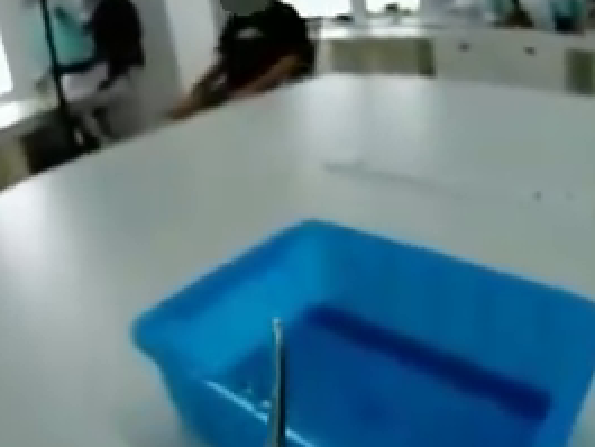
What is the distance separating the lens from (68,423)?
208mm

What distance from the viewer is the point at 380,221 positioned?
0.379 m

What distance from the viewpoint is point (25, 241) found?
1.471 ft

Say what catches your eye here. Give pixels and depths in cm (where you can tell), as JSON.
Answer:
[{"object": "container", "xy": [405, 365], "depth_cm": 22.2}, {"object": "tweezers", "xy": [279, 412]}]

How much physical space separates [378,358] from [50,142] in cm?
256.4

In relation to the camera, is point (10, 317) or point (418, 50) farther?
point (418, 50)

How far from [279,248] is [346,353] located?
66 mm

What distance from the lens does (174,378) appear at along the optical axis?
183 millimetres

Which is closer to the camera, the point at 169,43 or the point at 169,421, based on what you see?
the point at 169,421

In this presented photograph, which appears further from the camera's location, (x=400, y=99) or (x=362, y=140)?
(x=400, y=99)

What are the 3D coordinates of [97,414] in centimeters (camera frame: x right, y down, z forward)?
(-10.2, 9.7, 21.4)

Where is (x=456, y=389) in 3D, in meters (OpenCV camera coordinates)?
(0.075, 0.076, 0.202)

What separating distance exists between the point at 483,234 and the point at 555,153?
0.780ft

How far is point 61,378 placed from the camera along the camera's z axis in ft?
0.793

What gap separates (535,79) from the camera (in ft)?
7.273

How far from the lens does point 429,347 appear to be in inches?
8.79

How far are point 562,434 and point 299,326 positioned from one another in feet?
0.537

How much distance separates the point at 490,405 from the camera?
190 mm
